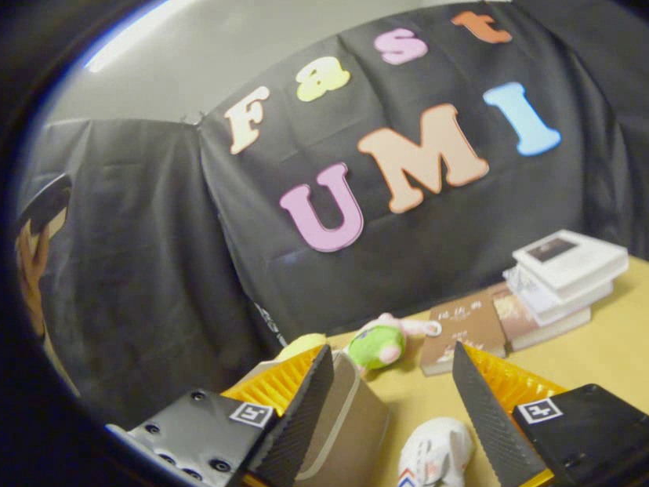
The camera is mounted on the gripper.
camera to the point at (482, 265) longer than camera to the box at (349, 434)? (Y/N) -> Y
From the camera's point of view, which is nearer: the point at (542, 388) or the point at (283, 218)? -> The point at (542, 388)
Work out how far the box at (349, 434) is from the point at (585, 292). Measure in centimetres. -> 44.9 centimeters
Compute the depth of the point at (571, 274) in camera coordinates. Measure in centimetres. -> 28.2 centimeters
